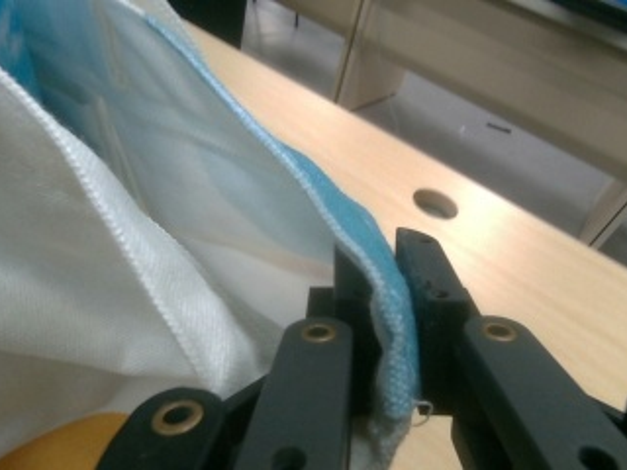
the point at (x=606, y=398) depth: 30 cm
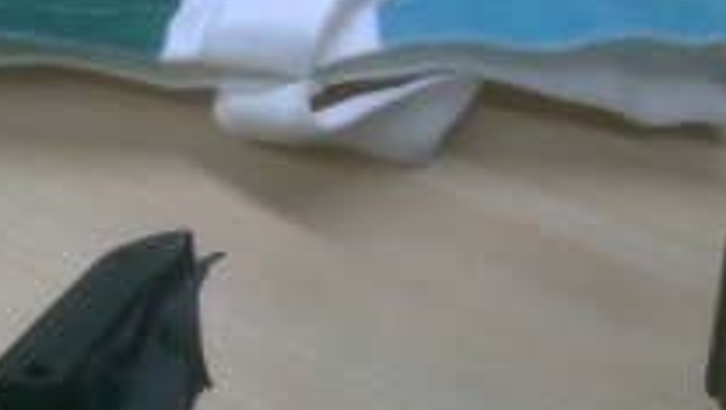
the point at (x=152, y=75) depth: 19 cm
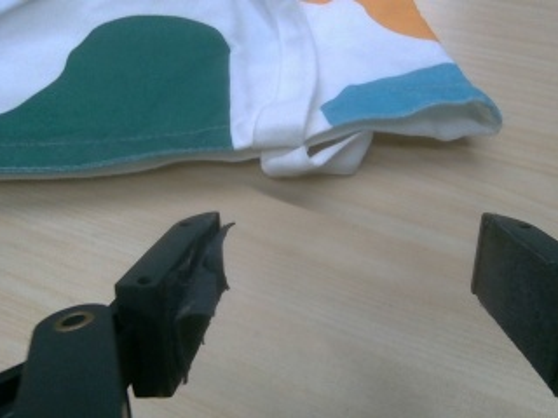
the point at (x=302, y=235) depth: 18 cm
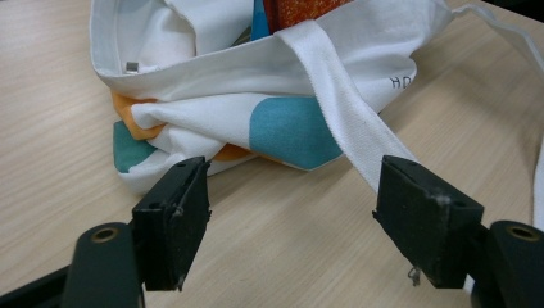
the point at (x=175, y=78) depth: 17 cm
